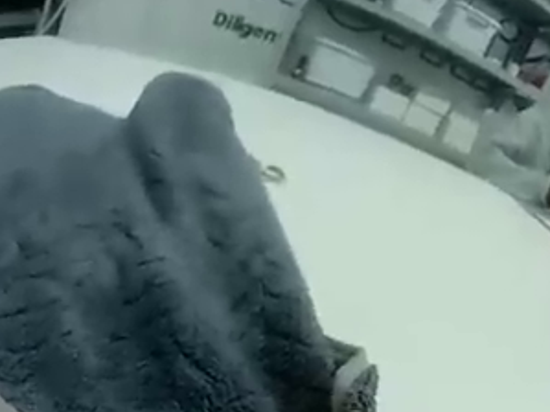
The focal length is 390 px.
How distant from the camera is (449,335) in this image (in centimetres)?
24.0

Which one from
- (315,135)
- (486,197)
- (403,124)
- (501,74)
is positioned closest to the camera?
(315,135)

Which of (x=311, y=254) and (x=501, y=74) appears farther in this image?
(x=501, y=74)

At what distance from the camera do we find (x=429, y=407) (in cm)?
17.1

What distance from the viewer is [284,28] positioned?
8.040 feet

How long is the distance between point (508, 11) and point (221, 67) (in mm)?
2064

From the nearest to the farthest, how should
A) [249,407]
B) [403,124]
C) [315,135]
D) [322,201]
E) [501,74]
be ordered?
1. [249,407]
2. [322,201]
3. [315,135]
4. [501,74]
5. [403,124]

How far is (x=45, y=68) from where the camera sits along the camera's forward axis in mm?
578

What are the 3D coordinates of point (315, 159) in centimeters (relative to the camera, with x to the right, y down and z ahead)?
(5.4, -6.5, 53.1)

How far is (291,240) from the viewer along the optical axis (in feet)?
0.97

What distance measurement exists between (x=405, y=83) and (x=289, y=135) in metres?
2.22

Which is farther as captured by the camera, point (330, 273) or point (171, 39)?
point (171, 39)

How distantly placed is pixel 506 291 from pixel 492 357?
0.15 metres

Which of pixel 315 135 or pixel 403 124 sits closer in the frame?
pixel 315 135

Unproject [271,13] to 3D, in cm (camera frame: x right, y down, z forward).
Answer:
(-7.4, -130.8, 242.3)

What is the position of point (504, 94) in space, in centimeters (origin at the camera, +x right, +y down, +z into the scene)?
(165.0, -89.8, 246.1)

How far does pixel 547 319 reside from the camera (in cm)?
31.9

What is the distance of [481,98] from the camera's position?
2.50 meters

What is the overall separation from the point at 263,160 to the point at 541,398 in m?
0.36

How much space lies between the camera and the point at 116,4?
2.28 m

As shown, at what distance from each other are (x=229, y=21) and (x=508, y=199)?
2.19 meters

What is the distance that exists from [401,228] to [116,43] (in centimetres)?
264.4

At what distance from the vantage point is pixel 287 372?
0.447 ft
